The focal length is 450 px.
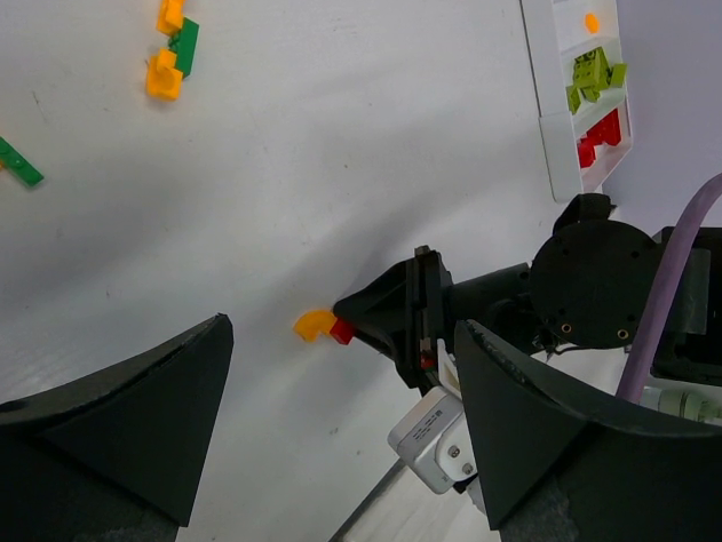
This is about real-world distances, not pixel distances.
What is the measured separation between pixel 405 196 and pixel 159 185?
0.231m

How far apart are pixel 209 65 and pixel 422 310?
0.691 feet

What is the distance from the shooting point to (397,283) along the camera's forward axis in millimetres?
339

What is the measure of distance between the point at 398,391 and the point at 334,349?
100mm

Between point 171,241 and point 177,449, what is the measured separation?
0.634 ft

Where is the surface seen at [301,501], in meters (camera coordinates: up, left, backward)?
(-0.184, 0.048, -0.355)

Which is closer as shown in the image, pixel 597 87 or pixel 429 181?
pixel 429 181

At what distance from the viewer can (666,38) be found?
700 millimetres

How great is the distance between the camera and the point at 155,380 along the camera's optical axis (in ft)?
0.314

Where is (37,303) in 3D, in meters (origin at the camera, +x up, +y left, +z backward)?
(-0.017, 0.167, -0.228)

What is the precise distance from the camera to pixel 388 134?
1.345 ft

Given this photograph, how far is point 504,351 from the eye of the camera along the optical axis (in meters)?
0.112

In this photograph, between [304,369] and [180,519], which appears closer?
[180,519]

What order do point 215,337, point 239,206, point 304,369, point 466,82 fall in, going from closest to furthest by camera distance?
point 215,337
point 239,206
point 304,369
point 466,82

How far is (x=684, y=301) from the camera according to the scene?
177mm

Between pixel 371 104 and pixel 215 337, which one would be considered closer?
pixel 215 337

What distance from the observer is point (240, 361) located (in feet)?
1.026

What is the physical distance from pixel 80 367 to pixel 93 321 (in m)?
0.026

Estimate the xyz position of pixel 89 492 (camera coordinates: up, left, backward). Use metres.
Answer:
(-0.037, 0.045, -0.073)

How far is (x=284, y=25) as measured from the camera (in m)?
0.327

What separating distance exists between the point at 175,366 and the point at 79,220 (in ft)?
0.589

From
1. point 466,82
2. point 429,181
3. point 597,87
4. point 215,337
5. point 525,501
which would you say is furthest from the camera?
point 597,87

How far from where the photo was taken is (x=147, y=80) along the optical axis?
0.857 feet
